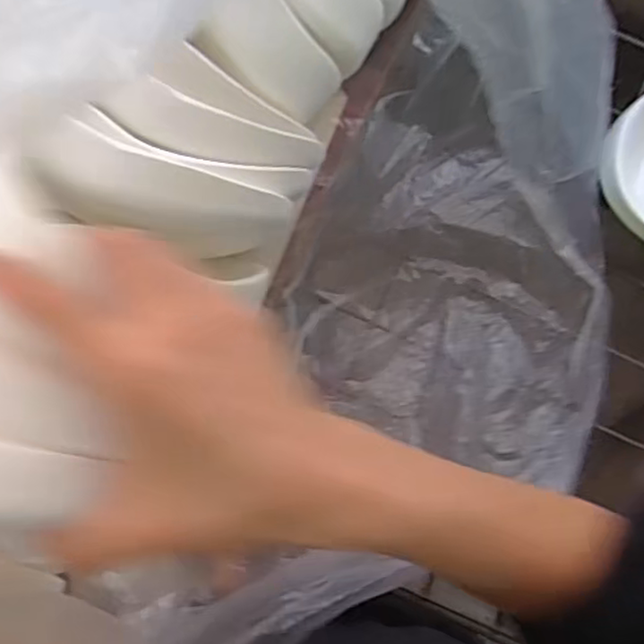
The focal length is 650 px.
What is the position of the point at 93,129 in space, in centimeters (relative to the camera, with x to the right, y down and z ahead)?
(-13.7, -11.4, 39.1)

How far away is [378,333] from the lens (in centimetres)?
56.6

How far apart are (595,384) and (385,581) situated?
0.285m

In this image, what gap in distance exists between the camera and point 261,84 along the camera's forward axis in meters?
0.471

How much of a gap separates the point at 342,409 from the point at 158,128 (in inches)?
9.93

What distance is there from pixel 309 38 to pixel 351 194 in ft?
0.409

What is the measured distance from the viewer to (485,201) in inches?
23.42

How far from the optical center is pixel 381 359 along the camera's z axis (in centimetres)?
55.6

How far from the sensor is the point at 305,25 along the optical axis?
0.470 metres

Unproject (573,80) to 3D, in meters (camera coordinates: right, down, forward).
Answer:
(0.172, -0.165, 0.494)

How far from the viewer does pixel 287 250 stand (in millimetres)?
549

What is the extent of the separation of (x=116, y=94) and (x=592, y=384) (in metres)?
0.421

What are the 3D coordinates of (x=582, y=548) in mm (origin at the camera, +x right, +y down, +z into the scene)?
(101, 89, 257)

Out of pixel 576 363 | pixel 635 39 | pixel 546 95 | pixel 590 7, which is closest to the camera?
pixel 590 7

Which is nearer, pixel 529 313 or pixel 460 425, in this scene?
pixel 460 425

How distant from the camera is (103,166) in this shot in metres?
0.401

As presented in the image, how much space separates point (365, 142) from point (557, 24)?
15.4 cm

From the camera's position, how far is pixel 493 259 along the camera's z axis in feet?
1.923

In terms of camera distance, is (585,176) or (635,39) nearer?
(585,176)

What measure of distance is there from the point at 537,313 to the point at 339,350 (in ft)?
0.571

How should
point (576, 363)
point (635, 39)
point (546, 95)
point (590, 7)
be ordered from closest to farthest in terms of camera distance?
1. point (590, 7)
2. point (546, 95)
3. point (576, 363)
4. point (635, 39)

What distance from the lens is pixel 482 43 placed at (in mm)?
479
